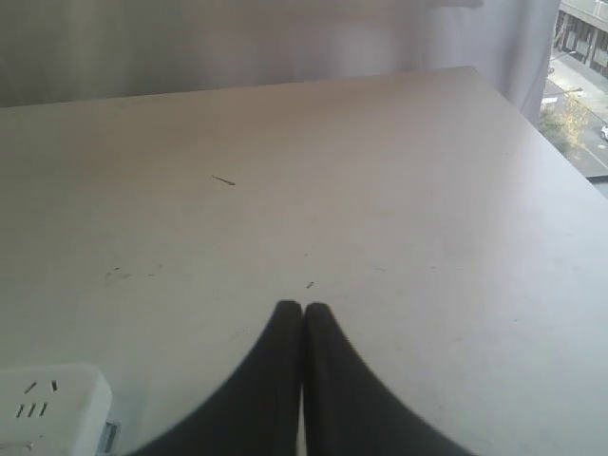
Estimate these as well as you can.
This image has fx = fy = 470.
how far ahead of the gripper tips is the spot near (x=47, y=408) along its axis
About 97 mm.
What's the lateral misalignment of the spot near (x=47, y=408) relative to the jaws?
133 mm left.
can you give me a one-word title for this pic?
tabletop
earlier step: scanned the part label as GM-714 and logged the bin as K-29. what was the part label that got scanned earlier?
the part label was scanned as GM-714.
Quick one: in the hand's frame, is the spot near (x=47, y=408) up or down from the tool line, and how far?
115 mm down.
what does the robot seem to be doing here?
it's hard to tell, but the gripper seems to be just hovering over a surface without holding anything.
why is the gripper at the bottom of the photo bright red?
it's not red, the gripper at the bottom is black.
